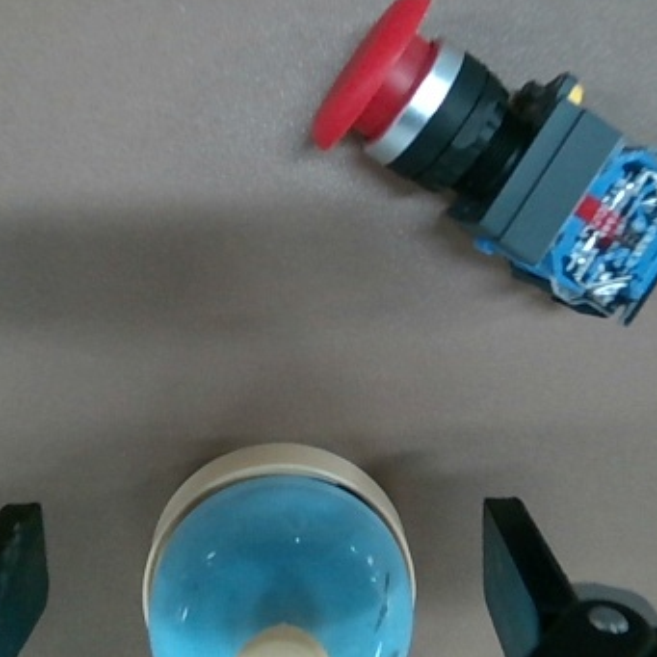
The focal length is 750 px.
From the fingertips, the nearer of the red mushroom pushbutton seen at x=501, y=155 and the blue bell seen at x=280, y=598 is the blue bell.
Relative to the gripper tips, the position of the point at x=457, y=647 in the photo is lower.
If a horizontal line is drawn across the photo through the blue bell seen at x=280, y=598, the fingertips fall above it.
